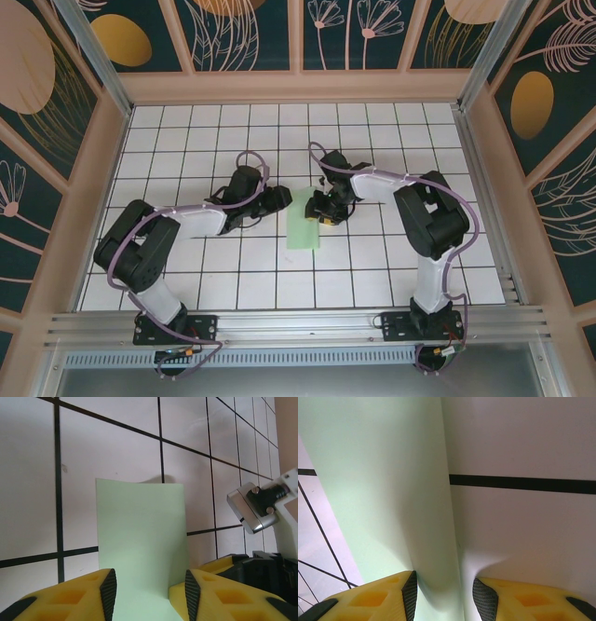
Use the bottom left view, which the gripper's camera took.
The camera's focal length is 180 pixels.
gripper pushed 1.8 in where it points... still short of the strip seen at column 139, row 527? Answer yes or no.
Yes.
